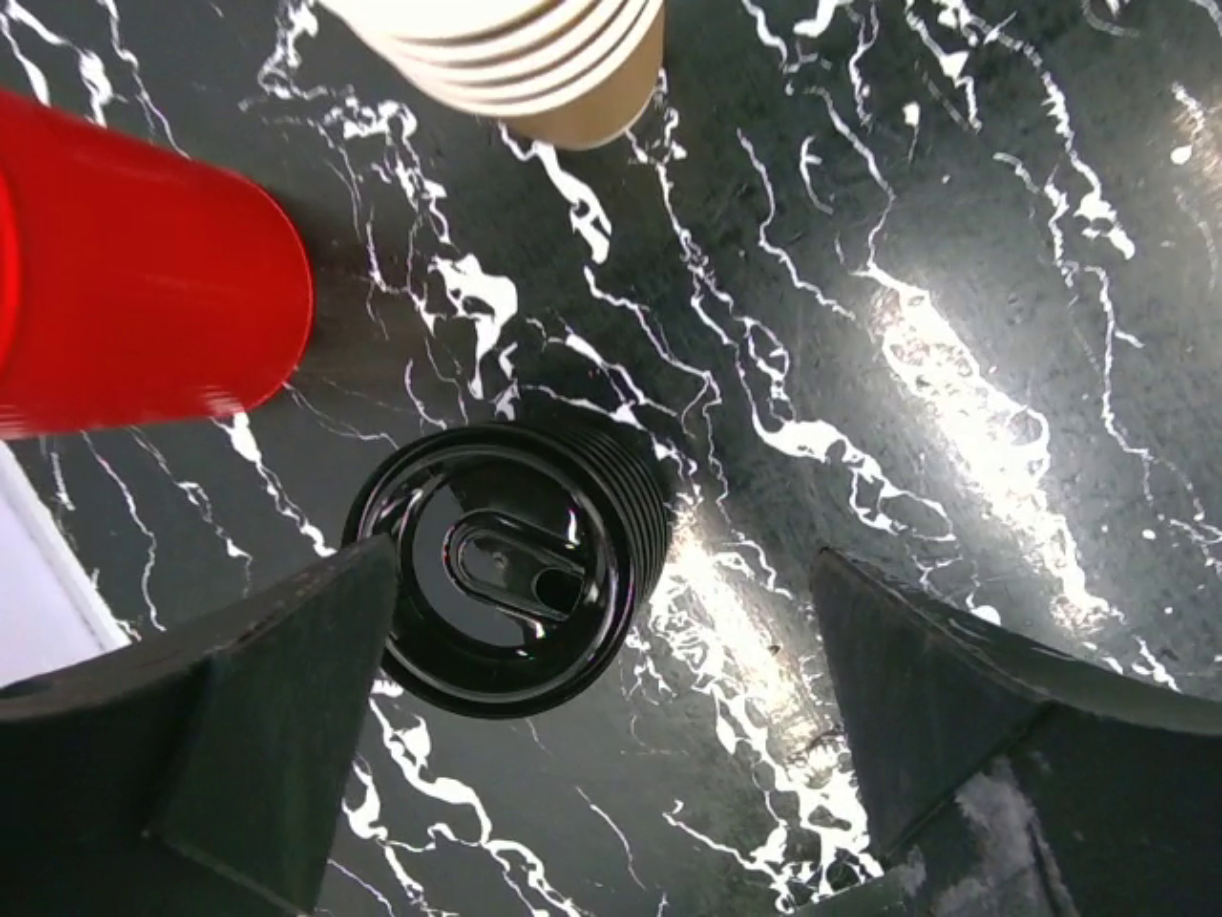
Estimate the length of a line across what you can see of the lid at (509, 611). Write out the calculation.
True size ~ 8.8 cm
Opposite edges: (451, 430), (541, 710)
Size in pixels = sqrt((541 - 451)**2 + (710 - 430)**2) = 294 px
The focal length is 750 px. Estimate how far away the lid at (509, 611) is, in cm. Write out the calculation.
Depth = focal length * true size / size in pixels = 750 * 8.8 / 294 = 22.4 cm
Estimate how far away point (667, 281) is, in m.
0.288
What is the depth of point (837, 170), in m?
0.272
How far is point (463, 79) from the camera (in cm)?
18.0
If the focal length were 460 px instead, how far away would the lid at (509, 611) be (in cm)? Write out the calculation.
Depth = focal length * true size / size in pixels = 460 * 8.8 / 294 = 13.8 cm
